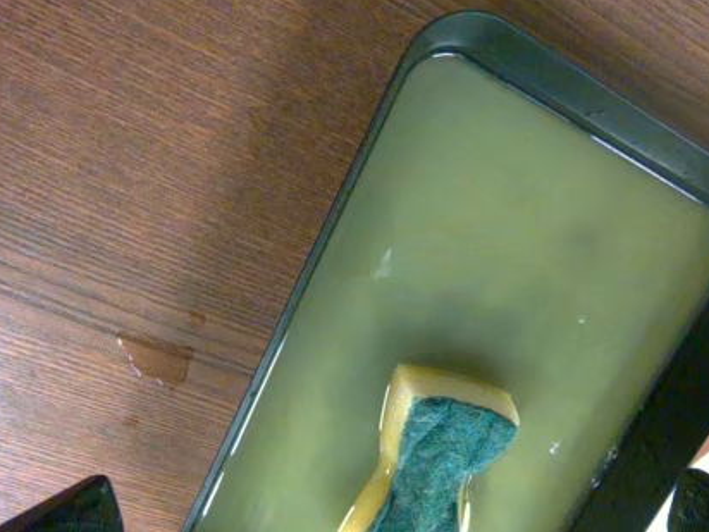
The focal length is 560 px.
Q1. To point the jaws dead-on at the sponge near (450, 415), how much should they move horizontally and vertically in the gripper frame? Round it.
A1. Move the gripper 0.02m right and 0.07m down.

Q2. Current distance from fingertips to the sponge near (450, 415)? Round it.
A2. 0.14m away.

